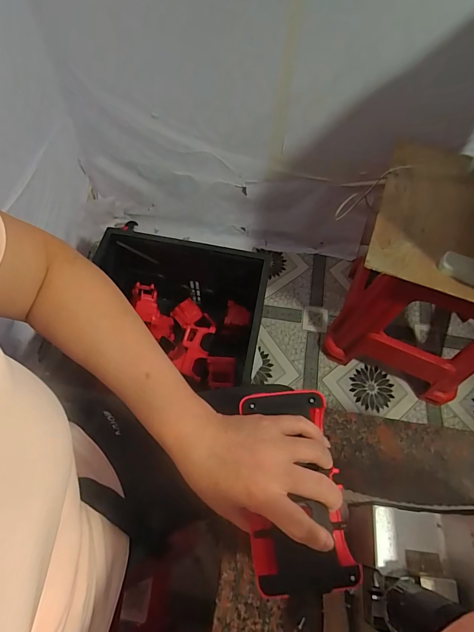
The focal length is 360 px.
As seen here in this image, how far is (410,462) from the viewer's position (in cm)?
40.0

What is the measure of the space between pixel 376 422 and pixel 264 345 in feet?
2.689

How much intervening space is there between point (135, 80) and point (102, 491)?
0.972 metres

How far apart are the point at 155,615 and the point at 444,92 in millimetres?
1377

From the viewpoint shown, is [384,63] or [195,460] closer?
[195,460]

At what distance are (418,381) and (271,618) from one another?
0.985 m

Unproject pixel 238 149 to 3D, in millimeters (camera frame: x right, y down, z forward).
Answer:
(4, -497, 1088)

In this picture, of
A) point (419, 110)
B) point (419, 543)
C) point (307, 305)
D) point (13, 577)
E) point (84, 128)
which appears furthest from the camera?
point (307, 305)

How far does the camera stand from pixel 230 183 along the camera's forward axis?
1198mm

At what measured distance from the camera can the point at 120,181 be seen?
1.254 meters

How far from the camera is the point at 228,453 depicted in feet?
0.970

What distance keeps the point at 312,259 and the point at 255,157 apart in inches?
18.54

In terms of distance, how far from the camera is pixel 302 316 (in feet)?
4.201

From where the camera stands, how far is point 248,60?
0.791 meters

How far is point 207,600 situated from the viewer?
875 mm

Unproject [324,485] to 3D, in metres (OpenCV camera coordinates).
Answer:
(0.068, 0.131, 0.282)

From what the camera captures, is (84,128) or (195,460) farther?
(84,128)

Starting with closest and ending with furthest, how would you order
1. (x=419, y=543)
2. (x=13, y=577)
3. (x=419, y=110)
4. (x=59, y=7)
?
(x=13, y=577) < (x=419, y=543) < (x=59, y=7) < (x=419, y=110)

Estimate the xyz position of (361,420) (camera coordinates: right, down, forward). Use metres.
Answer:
(0.143, 0.121, 0.419)

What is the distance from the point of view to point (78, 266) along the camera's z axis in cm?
33.9

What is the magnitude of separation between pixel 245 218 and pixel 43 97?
0.714 metres

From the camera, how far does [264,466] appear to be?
0.285m

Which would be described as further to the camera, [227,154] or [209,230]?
[209,230]
